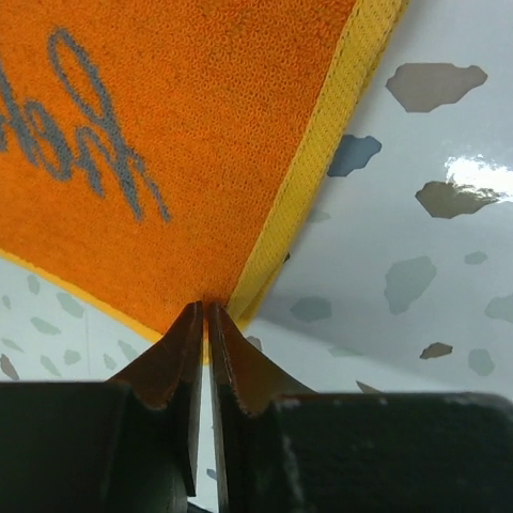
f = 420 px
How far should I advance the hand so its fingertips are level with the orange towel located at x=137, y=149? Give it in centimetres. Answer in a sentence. Along where the gripper points, the separation between its tips and the orange towel located at x=137, y=149 is 2.9 centimetres.
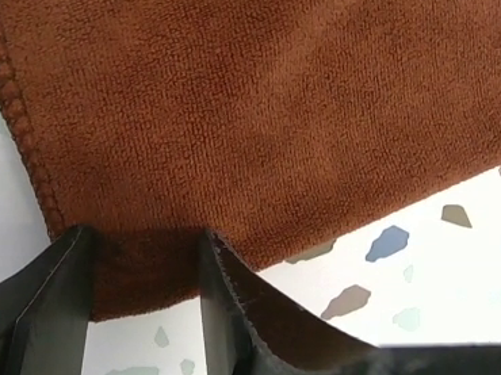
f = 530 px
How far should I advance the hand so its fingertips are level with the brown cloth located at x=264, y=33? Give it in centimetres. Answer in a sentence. Along where the gripper points, the separation between its tips and the brown cloth located at x=264, y=33 is 3.7 centimetres.
